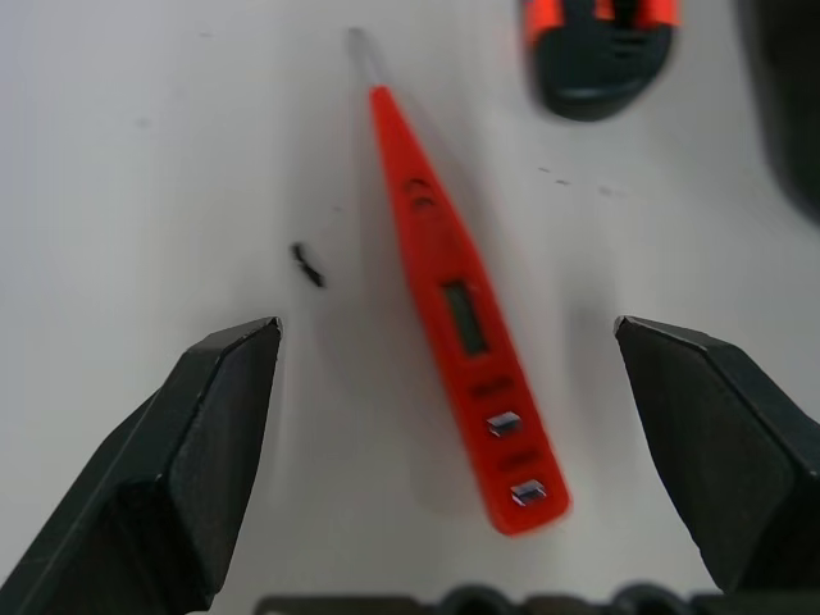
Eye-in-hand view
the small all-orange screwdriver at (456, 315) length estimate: 12.0 centimeters.
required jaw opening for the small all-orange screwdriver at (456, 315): 1.6 centimeters.
